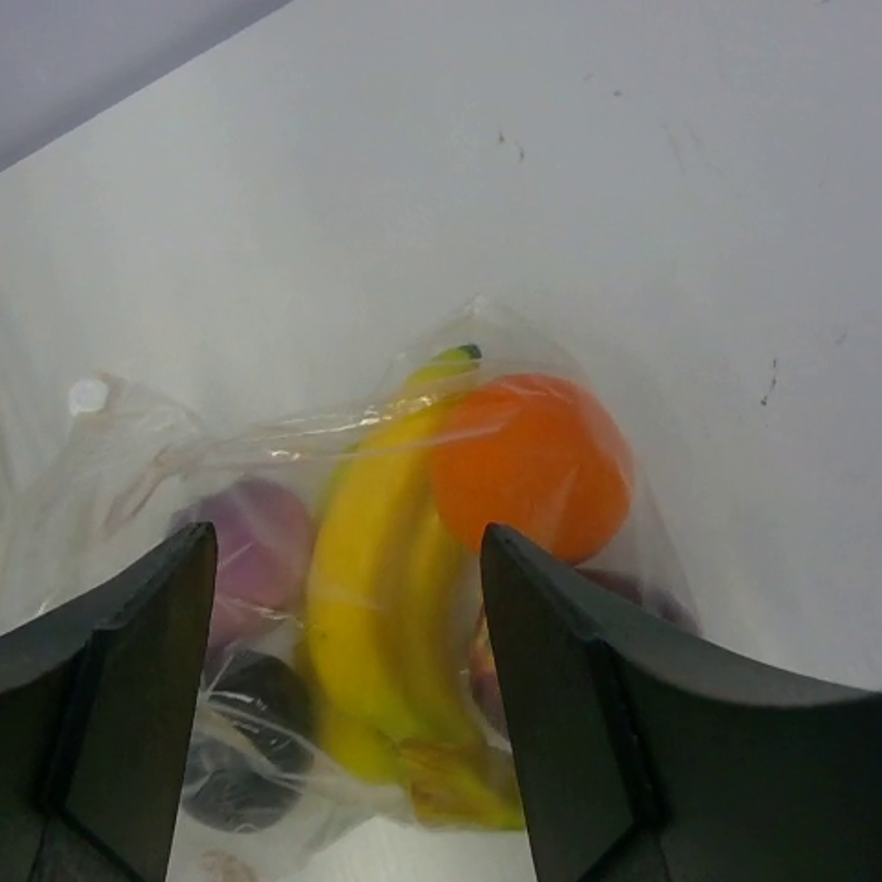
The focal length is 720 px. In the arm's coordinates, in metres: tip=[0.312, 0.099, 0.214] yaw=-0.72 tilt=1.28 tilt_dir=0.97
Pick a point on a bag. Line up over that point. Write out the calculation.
Bag: pixel (350, 706)
Going straight down, the gripper lands at: (517, 647)
Error right in the image ≈ -0.053 m
Error up in the image ≈ -0.026 m
Image right, in the arm's axes = (cos(yaw), sin(yaw)) = (cos(-0.72), sin(-0.72)) = (0.752, -0.659)
Image up, in the arm's axes = (-sin(yaw), cos(yaw)) = (0.659, 0.752)
Move = error right × image right + error up × image up = -0.053 × (0.752, -0.659) + (-0.026) × (0.659, 0.752) = (-0.057, 0.015) m
New position = tip + move = (0.312, 0.099) + (-0.057, 0.015) = (0.255, 0.114) m
Length of the move = √((-0.057)² + 0.015²) = 0.059 m
Lined up to begin with (within 0.02 m)? 0.059 ≥ 0.02, so no
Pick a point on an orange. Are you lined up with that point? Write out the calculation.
Orange: pixel (533, 458)
Going straight down, the gripper lands at: (517, 647)
Error right in the image ≈ 0.026 m
Error up in the image ≈ 0.056 m
Image right, in the arm's axes = (cos(yaw), sin(yaw)) = (cos(-0.72), sin(-0.72)) = (0.752, -0.659)
Image up, in the arm's axes = (-sin(yaw), cos(yaw)) = (0.659, 0.752)
Move = error right × image right + error up × image up = 0.026 × (0.752, -0.659) + 0.056 × (0.659, 0.752) = (0.056, 0.025) m
New position = tip + move = (0.312, 0.099) + (0.056, 0.025) = (0.368, 0.124) m
Length of the move = √(0.056² + 0.025²) = 0.061 m
Lined up (within 0.02 m)? 0.061 ≥ 0.02, so no
